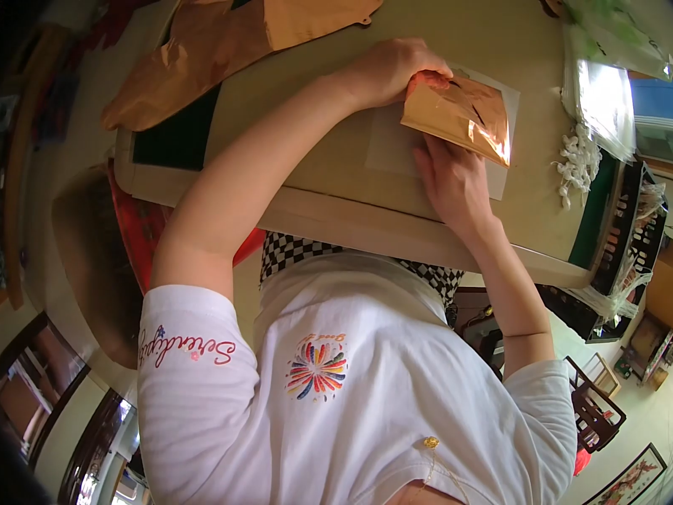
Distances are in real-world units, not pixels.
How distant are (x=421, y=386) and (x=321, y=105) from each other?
274 millimetres

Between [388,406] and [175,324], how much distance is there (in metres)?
0.186

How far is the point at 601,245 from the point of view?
325mm

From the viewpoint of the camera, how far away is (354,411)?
0.183m

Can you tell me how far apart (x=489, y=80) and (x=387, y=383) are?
0.385 m

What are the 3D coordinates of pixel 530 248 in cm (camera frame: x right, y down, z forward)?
(30.4, -0.7, 32.5)

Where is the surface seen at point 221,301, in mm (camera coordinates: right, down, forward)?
(-90, 38, 186)

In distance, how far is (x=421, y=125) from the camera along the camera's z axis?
21.3cm

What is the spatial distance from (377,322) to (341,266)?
14.3cm

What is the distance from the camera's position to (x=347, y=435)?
0.531 feet

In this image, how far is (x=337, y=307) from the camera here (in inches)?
11.31

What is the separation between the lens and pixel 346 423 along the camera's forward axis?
173mm

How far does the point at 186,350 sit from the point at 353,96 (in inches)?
9.74

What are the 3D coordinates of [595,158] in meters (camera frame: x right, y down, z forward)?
(0.446, -0.166, 0.253)

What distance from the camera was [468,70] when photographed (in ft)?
0.786

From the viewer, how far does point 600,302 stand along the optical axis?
0.335 metres

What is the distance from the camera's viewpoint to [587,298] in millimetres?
368

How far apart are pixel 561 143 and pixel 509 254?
0.734ft
